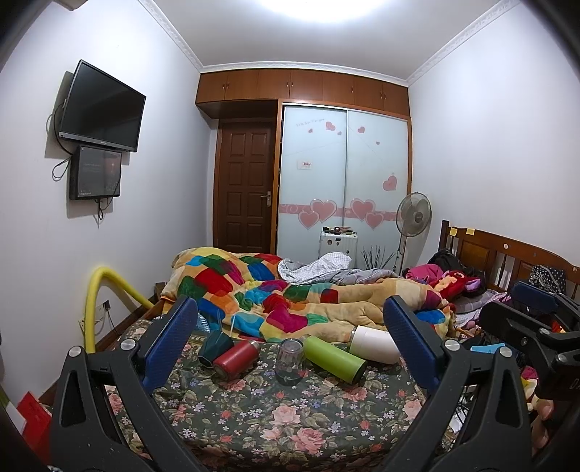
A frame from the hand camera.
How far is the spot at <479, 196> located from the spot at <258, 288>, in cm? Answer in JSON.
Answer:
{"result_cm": 162.8}
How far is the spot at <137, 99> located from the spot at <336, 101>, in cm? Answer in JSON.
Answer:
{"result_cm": 199.4}
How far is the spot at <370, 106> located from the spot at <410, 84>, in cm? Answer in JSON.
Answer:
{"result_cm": 69.8}
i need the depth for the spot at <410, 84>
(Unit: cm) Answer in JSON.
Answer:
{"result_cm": 200.4}
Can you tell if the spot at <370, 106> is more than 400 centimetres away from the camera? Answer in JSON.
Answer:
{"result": false}
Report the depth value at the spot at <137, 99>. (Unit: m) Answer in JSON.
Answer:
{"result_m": 1.084}
